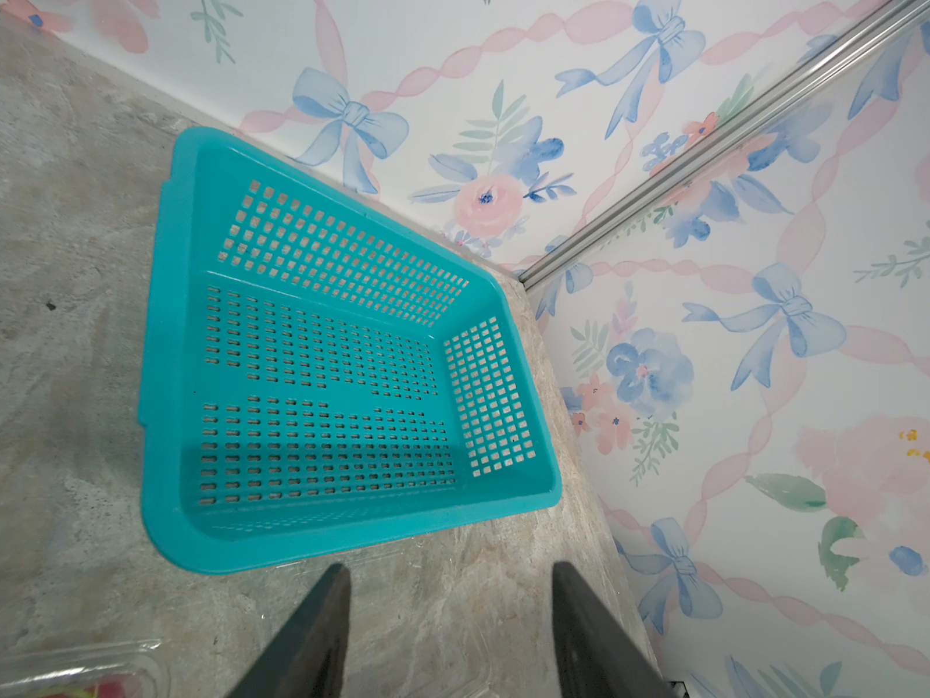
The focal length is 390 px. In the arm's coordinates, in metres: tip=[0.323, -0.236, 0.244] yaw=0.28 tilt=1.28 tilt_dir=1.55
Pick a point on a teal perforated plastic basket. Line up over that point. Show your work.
Teal perforated plastic basket: pixel (343, 423)
Going straight down, the gripper lands at: (172, 649)
Error right in the picture: about 0.073 m
Error up in the picture: about 0.165 m
Picture right, in the arm's axes = (cos(yaw), sin(yaw)) = (cos(0.28), sin(0.28)) = (0.961, 0.276)
Picture up, in the arm's axes = (-sin(yaw), cos(yaw)) = (-0.276, 0.961)
Move = error right * picture right + error up * picture up = 0.073 * (0.961, 0.276) + 0.165 * (-0.276, 0.961) = (0.025, 0.179) m
Target = tip + move = (0.323, -0.236) + (0.025, 0.179) = (0.348, -0.057) m
Length of the move = sqrt(0.025^2 + 0.179^2) = 0.181 m
Already lined up (within 0.02 m)? 0.181 >= 0.02, so no
